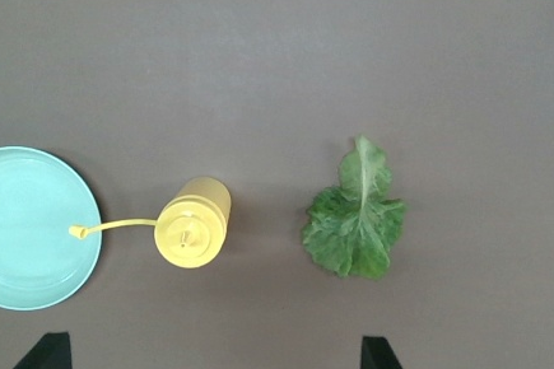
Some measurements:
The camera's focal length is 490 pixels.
The gripper's remaining advance to be level with the green lettuce leaf is forty-two centimetres.
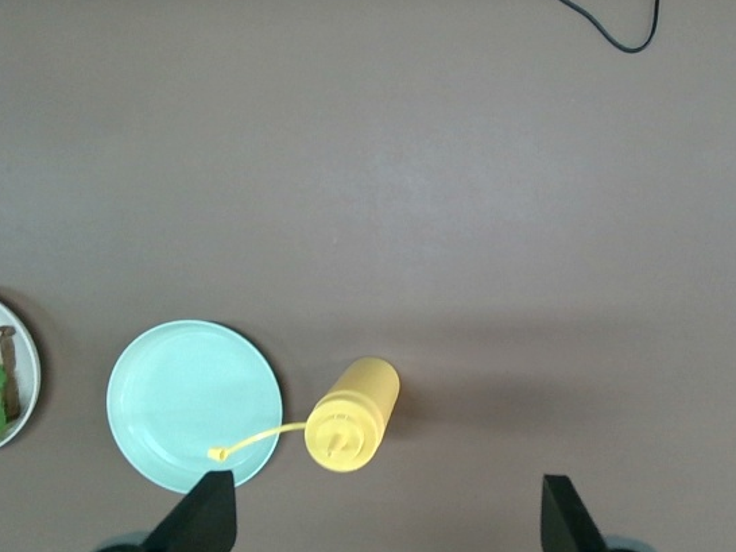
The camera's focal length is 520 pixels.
The gripper's remaining advance to be level with the yellow squeeze bottle is twenty-five centimetres.
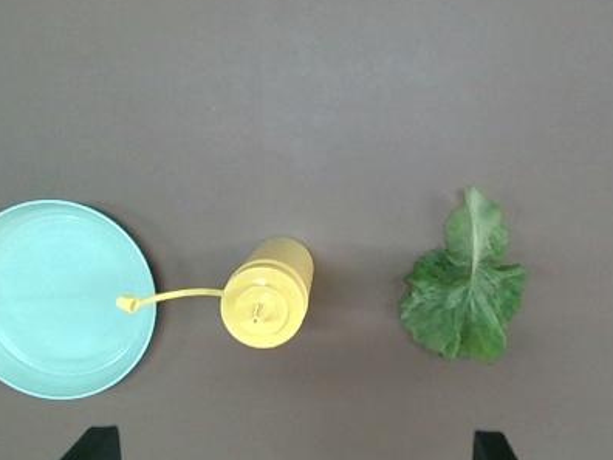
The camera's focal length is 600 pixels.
The gripper's remaining advance to be level with the green lettuce leaf is forty-two centimetres.
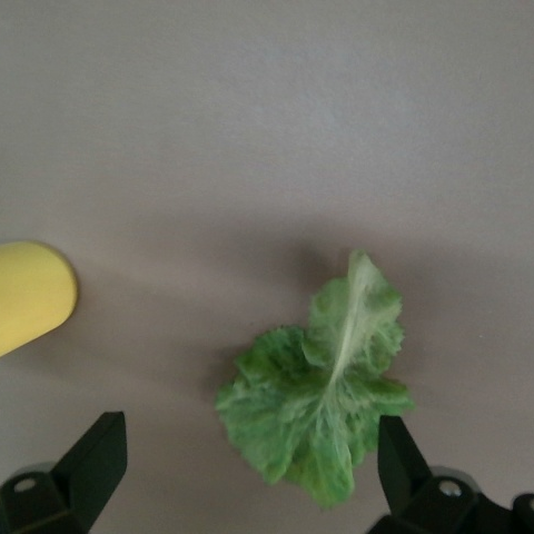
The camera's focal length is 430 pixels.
The gripper's remaining advance to be level with the crinkled green lettuce leaf is eleven centimetres.
